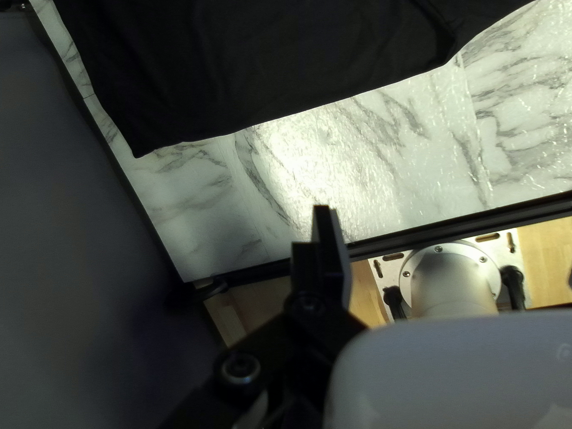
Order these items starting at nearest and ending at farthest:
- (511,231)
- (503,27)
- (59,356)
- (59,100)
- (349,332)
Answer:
(349,332) → (503,27) → (59,356) → (511,231) → (59,100)

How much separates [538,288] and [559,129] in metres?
0.21

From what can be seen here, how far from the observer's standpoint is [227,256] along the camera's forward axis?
0.65m

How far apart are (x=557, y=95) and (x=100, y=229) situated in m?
0.58

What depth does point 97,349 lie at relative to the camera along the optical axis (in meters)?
0.54

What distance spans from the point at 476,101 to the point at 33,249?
0.53 m

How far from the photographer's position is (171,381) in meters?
0.64

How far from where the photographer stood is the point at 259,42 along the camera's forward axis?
0.50 m

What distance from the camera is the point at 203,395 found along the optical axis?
88mm

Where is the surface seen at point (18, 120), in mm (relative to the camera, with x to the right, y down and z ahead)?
(-327, -115, 520)

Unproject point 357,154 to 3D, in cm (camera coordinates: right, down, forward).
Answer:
(8.9, -7.4, 53.6)

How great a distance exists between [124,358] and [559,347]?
591mm

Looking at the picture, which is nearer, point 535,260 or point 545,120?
point 545,120

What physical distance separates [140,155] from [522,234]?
1.663ft

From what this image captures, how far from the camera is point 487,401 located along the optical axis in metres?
0.06

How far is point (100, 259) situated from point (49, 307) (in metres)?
0.10

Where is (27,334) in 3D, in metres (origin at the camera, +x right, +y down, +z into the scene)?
(-0.283, 0.131, 0.459)

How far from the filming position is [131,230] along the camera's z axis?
643 mm

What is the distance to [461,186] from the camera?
0.52 meters

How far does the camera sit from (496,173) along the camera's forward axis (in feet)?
1.67

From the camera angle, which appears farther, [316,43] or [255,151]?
[255,151]

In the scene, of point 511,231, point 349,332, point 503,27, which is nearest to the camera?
point 349,332

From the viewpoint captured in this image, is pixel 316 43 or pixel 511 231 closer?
pixel 316 43
